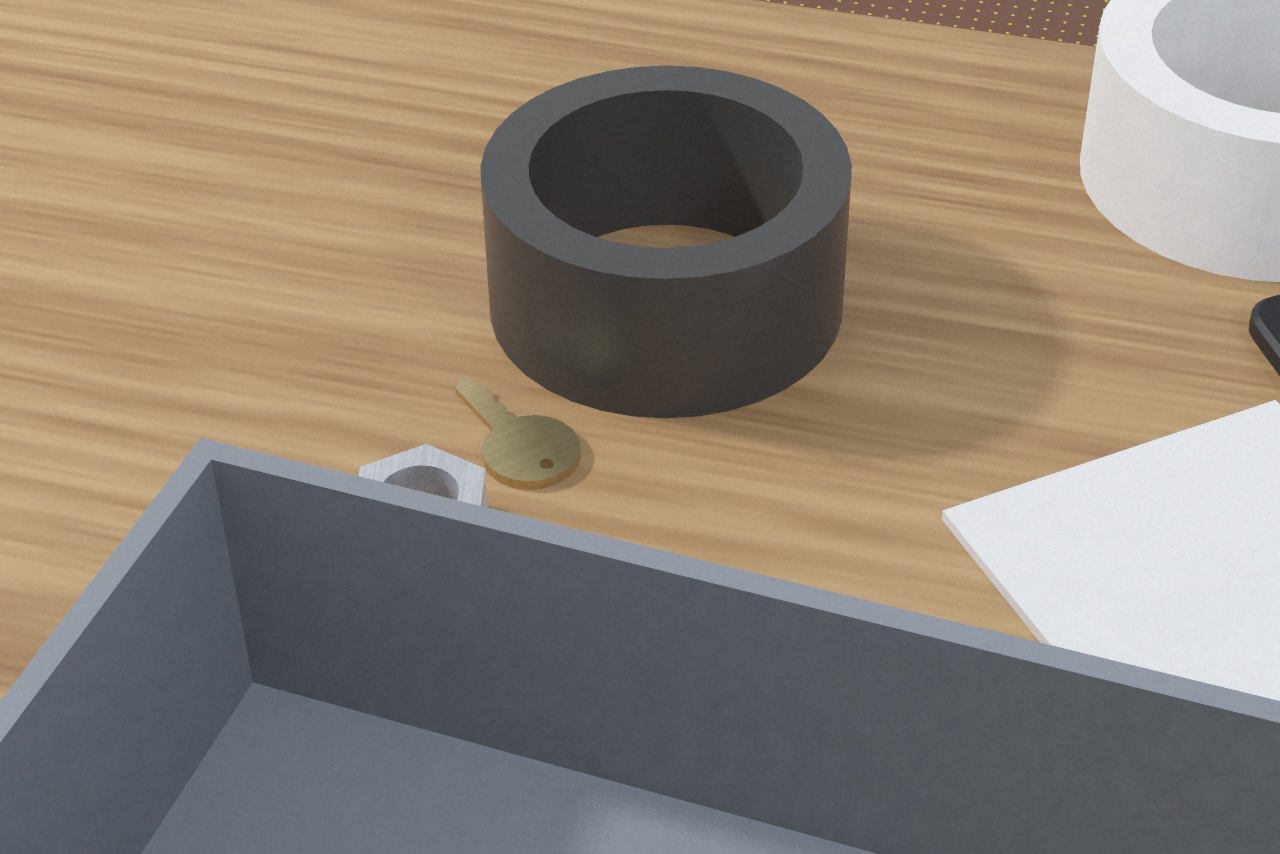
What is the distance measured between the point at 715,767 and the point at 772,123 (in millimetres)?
214

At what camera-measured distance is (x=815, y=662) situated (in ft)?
1.484

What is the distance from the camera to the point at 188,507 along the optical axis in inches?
18.58

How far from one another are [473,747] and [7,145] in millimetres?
302

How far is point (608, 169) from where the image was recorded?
64.9 cm

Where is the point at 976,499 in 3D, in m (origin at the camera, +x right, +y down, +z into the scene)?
(0.087, 0.019, 0.570)

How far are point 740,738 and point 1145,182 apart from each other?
25.2cm

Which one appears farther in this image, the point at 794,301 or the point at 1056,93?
the point at 1056,93

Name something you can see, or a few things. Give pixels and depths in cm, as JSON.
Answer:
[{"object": "tile", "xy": [1149, 553], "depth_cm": 55.5}]

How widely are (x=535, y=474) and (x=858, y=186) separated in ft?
0.541

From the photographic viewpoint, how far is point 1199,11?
0.683m

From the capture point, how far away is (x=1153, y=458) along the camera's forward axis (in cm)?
58.1

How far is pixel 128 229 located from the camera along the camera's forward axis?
66.8cm

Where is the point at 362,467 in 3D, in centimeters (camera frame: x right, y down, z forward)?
(-7.1, 1.0, 56.1)

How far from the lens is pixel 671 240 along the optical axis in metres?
0.661

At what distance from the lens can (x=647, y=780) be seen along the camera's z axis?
0.497 meters

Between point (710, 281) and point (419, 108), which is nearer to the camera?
point (710, 281)

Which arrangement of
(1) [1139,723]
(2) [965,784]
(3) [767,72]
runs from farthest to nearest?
(3) [767,72], (2) [965,784], (1) [1139,723]
